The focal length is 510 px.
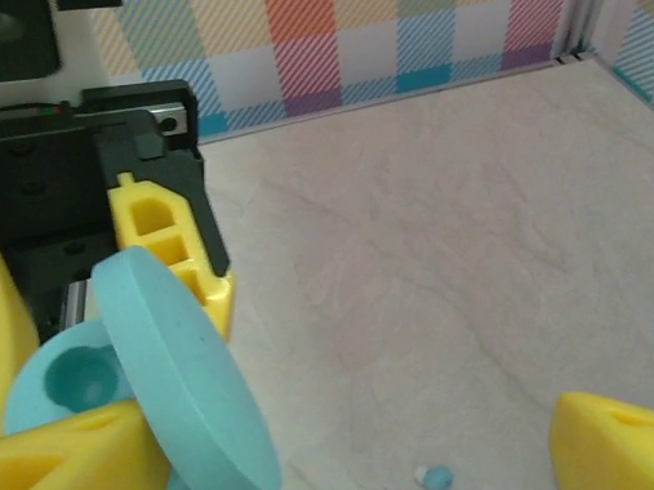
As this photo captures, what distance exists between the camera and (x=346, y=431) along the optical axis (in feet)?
1.346

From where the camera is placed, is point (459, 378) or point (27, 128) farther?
point (459, 378)

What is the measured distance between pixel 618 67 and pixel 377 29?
1.172ft

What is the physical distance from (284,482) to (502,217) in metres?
0.338

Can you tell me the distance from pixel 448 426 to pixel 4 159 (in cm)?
36.2

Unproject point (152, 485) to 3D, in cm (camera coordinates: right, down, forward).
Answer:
(-2.9, 4.1, 8.8)

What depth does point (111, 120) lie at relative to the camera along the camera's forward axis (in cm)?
15.2

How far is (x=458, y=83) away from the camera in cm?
75.0

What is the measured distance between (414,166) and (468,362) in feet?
0.835

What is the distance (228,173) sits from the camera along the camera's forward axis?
623 mm

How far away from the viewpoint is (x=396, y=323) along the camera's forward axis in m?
0.468

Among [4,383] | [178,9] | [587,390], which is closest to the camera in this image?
[4,383]

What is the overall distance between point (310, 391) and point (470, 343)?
0.480ft

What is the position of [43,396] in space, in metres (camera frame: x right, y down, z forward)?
(-0.062, 0.033, 0.113)

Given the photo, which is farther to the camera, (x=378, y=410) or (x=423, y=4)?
(x=423, y=4)

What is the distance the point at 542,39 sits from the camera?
768 mm

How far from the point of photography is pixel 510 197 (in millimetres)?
552

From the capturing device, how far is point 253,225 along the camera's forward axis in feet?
1.851

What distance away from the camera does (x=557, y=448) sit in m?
0.089

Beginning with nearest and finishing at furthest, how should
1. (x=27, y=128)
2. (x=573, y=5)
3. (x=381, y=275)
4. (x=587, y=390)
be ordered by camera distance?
(x=27, y=128), (x=587, y=390), (x=381, y=275), (x=573, y=5)

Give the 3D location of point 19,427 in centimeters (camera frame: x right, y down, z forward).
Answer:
(-6.4, 3.8, 10.9)

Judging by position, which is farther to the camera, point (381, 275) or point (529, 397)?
point (381, 275)

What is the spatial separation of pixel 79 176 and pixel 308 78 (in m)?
0.603
